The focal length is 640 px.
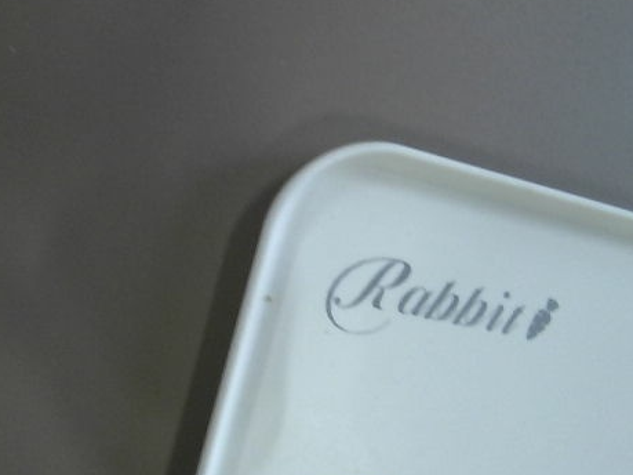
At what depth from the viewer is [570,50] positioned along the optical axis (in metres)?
0.223

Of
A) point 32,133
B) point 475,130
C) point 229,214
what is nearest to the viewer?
point 32,133

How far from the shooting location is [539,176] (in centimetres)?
22.7

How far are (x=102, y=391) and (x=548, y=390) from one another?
0.159m

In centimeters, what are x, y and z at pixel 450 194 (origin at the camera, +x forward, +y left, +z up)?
(21.6, -4.5, 1.4)

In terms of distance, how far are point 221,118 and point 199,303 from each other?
5.7 cm

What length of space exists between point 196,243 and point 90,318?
0.125 feet

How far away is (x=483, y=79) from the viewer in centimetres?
21.5

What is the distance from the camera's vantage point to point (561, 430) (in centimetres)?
24.6

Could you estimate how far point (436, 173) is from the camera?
209 mm

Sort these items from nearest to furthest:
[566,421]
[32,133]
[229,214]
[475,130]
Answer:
[32,133], [229,214], [475,130], [566,421]

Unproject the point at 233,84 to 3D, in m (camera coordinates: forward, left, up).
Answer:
(0.190, 0.025, 0.045)

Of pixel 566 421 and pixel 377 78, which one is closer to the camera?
pixel 377 78

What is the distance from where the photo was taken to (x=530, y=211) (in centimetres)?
22.7

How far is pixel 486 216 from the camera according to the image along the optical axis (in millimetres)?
222

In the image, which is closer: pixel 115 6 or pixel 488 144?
pixel 115 6

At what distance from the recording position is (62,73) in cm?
17.5

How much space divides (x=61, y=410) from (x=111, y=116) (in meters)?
0.088

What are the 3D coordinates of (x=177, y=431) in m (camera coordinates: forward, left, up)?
(0.200, 0.044, -0.061)

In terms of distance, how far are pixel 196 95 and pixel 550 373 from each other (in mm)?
162

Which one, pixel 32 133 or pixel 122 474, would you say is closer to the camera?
pixel 32 133

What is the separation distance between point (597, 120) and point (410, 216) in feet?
0.257

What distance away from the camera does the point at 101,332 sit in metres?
0.189
